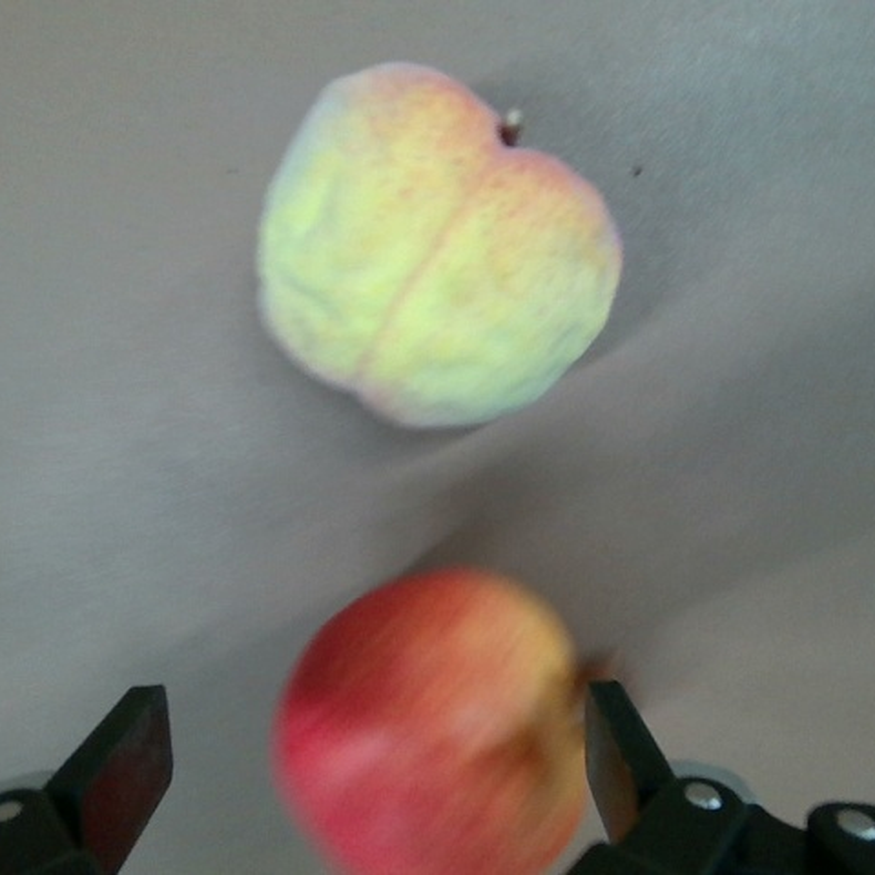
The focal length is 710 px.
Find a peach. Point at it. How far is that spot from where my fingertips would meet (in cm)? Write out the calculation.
Where the fingertips would meet: pixel (379, 697), depth ≈ 16.4 cm
Peach: pixel (440, 259), depth ≈ 12.4 cm
Forward = object depth - fingertip depth = 12.4 - 16.4 = -4.0 cm
Right of the fingertips ≈ 1.3 cm
Down from the fingertips ≈ -9.2 cm
Distance = √(forward² + right² + down²) = √((-4.0)² + 1.3² + (-9.2)²) = 10.1 cm
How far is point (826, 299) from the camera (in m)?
0.187
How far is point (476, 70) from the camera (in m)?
0.186
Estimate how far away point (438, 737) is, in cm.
15.3
